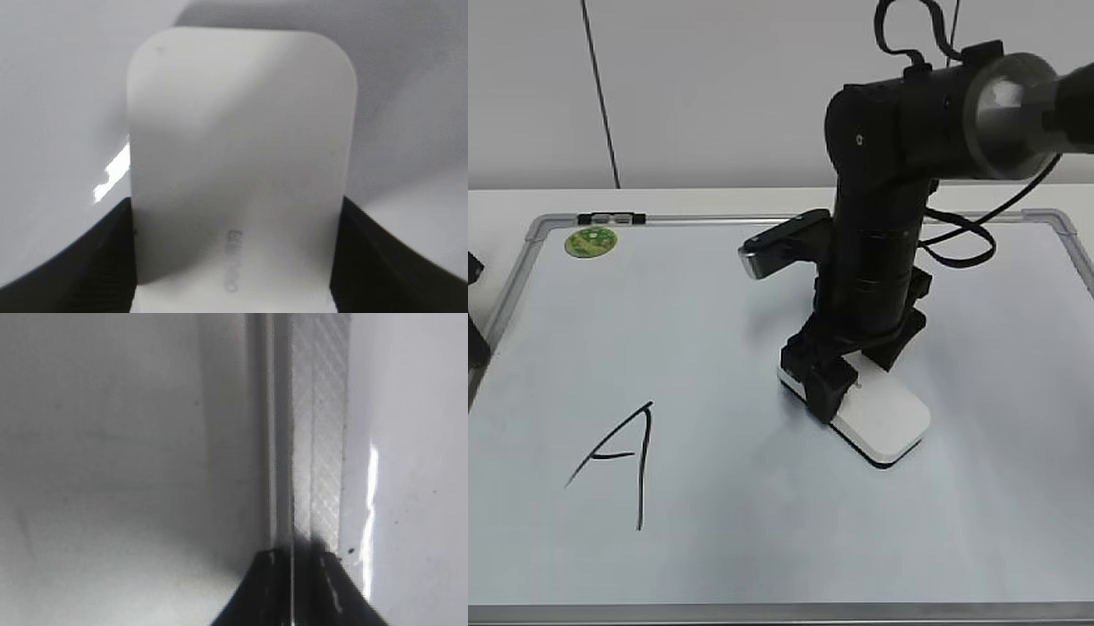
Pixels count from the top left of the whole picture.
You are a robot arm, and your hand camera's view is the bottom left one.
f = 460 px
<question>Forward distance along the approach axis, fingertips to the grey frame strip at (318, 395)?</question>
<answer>0.006 meters</answer>
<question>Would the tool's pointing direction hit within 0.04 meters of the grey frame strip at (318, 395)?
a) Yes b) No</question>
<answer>b</answer>
